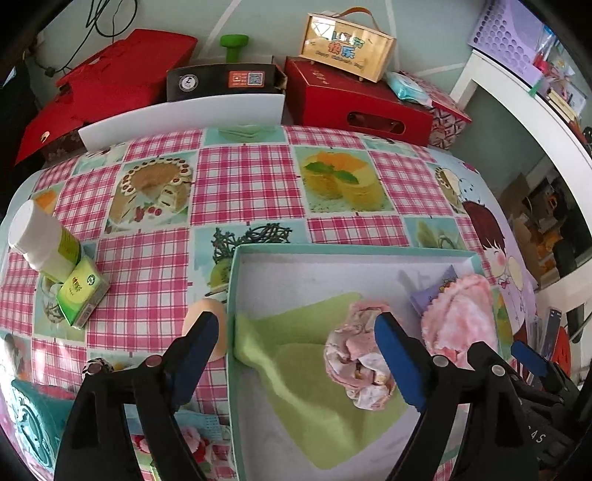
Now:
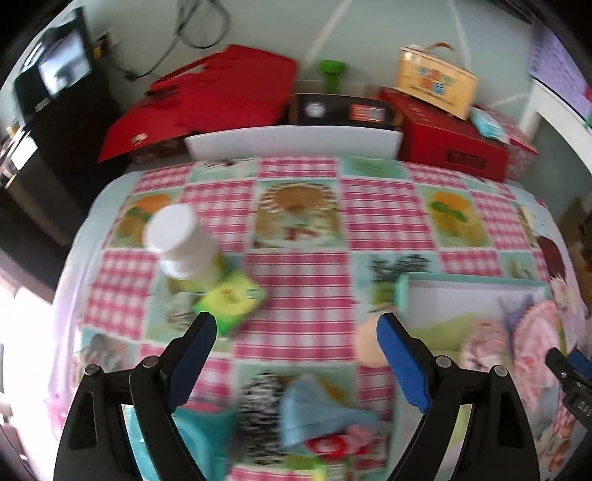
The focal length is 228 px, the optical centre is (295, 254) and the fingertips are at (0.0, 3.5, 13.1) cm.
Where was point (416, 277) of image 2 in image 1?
[251, 250]
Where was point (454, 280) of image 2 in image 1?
[322, 252]
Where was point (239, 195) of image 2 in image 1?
[106, 181]
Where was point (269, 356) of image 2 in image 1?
[110, 345]
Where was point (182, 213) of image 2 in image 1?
[29, 207]
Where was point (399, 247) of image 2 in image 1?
[252, 216]
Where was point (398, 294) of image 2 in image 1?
[231, 272]
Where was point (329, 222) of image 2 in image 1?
[176, 197]
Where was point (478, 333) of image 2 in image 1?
[356, 321]
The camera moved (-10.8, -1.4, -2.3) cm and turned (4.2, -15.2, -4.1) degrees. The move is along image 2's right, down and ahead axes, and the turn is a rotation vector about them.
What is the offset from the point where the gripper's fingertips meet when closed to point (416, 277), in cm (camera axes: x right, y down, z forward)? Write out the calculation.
Match in image 1: (251, 250)
Lens distortion: too large to triangulate
Depth by eye ~ 21.3 cm
Right of the camera ~ 12.6 cm
Down from the camera ~ 2.4 cm
Offset = (right, down, depth) - fingertips = (12.6, 2.4, 21.3) - (0.0, 3.5, 13.1) = (12.6, -1.1, 8.2) cm
Would closing now pinch that exact spot? no
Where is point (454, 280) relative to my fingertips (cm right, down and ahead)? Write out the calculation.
Match in image 1: (322, 252)
Lens distortion: too large to triangulate
Depth by eye ~ 21.0 cm
Right of the camera ~ 18.1 cm
Down from the camera ~ 2.9 cm
Offset = (right, down, depth) - fingertips = (18.1, 2.9, 21.0) - (0.0, 3.5, 13.1) = (18.1, -0.6, 7.9) cm
Would closing now pinch that exact spot? no
